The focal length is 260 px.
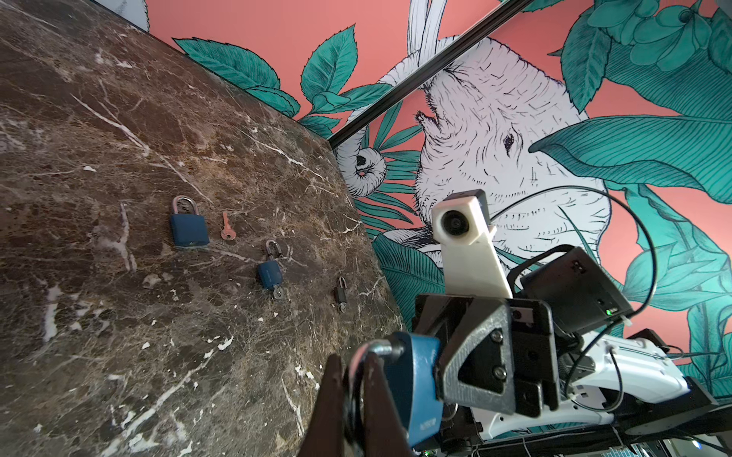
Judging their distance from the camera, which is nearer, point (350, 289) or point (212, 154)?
point (212, 154)

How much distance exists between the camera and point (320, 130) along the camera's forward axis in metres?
0.90

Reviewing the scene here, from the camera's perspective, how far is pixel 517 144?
720 mm

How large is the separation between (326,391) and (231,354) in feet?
0.94

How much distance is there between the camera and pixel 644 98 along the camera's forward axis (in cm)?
60.6

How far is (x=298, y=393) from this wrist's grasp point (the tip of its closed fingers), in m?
0.32

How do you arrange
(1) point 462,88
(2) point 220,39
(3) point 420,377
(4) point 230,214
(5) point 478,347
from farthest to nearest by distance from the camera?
(1) point 462,88 > (2) point 220,39 > (4) point 230,214 > (5) point 478,347 > (3) point 420,377

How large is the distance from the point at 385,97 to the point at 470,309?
32.67 inches

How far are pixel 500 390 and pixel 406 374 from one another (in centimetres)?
7.9

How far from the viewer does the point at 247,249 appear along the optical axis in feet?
1.27

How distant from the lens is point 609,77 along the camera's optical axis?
0.64 metres

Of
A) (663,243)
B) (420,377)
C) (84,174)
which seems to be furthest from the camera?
(663,243)

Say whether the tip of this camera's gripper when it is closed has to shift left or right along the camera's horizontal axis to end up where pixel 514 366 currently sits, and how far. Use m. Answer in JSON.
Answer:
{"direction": "right", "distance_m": 0.107}

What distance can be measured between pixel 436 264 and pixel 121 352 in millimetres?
734

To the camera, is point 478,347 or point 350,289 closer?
point 478,347

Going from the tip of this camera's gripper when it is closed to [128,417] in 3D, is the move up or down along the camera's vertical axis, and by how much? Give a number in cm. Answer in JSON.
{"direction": "down", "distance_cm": 9.9}

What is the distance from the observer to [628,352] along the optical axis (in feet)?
1.04

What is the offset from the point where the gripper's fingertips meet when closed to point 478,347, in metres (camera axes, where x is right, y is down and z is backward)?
(0.081, 0.029, -0.078)

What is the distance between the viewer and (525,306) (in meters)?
0.19

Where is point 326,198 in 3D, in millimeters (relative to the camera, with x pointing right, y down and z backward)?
(-87, -56, -691)

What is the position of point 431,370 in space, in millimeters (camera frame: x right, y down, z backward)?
(39, 75, -136)

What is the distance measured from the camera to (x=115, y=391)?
0.686 feet

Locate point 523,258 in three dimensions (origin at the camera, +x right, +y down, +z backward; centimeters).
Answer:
(45.3, 9.9, -70.6)

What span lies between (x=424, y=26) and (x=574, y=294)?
71.9 centimetres

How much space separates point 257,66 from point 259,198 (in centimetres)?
32.0

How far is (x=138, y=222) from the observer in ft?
0.91

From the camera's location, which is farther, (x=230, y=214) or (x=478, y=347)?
(x=230, y=214)
